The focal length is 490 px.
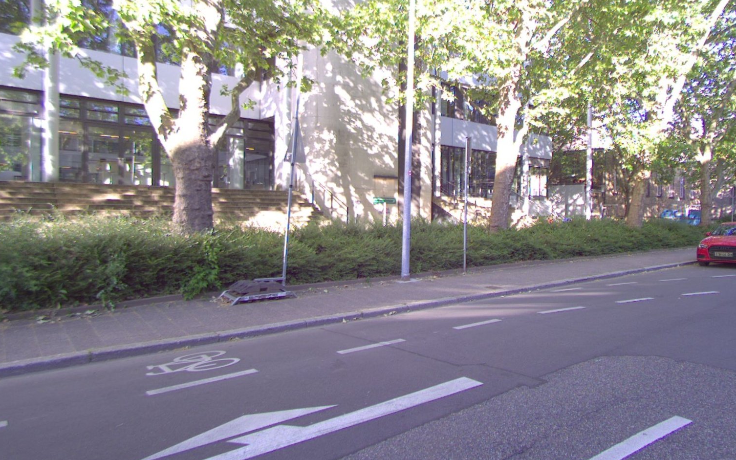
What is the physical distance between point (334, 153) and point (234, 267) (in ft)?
36.7

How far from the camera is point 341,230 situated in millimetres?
11431

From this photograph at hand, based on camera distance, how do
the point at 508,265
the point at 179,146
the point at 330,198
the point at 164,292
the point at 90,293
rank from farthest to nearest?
1. the point at 330,198
2. the point at 508,265
3. the point at 179,146
4. the point at 164,292
5. the point at 90,293

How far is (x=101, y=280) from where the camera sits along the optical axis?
7.62 metres

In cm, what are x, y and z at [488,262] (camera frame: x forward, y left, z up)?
(1257, -317, -83)

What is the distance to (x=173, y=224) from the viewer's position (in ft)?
26.9

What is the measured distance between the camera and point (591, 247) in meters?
15.6

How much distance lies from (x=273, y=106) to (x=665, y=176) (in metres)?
43.7

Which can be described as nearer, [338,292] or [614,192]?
[338,292]

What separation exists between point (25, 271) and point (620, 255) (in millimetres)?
16152

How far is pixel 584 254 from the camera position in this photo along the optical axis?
1570 centimetres

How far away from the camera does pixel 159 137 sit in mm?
8789

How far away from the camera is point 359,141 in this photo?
64.7 feet

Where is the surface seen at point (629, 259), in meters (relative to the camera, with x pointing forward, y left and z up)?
(15.28, -8.45, -0.92)

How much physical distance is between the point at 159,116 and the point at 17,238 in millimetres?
2943

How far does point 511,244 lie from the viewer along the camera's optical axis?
13175 mm

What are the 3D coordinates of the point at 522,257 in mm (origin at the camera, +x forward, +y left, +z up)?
(13646, -4409, -758)

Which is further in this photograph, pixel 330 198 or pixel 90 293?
pixel 330 198

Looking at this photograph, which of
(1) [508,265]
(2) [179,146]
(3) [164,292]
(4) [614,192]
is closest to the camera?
(3) [164,292]

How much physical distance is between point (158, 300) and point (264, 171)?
1768 cm

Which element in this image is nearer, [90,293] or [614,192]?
[90,293]

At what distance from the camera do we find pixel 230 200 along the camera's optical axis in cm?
1647

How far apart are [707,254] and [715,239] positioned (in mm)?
519
